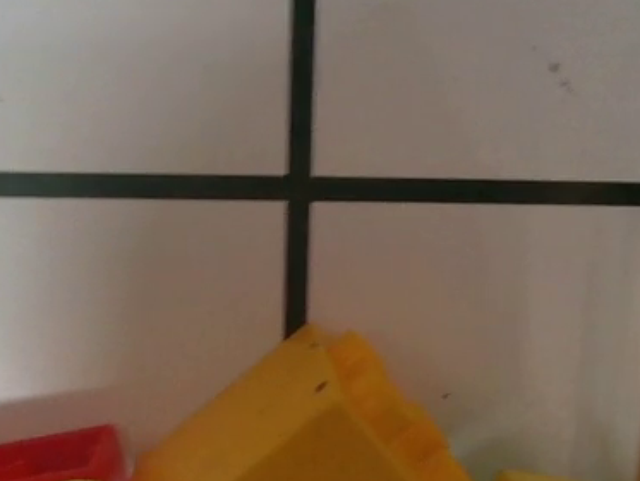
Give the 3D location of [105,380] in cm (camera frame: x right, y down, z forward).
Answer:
(-3.5, 2.3, 10.8)

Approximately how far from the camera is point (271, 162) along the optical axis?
0.105 meters

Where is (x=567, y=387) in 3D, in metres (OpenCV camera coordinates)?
(0.042, 0.025, 0.118)

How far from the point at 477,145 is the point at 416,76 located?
0.015 metres

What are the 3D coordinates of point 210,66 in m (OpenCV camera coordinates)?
(-0.016, -0.026, 0.101)

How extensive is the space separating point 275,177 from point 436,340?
0.038m

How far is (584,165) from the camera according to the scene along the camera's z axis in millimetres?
111

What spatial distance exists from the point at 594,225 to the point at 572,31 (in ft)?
0.101

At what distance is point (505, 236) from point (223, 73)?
0.169ft

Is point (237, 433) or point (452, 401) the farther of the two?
point (452, 401)

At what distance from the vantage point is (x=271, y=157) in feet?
0.344

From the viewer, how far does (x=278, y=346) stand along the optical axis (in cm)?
11.0

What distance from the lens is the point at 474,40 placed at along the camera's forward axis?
0.346 ft

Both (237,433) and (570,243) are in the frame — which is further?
(570,243)

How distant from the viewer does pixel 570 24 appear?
0.351ft

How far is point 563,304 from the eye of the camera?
0.115 m

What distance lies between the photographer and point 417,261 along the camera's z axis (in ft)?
0.363

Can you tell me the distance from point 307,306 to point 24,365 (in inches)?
1.83

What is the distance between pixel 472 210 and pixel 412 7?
0.107 feet

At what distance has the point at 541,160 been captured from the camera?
0.110m
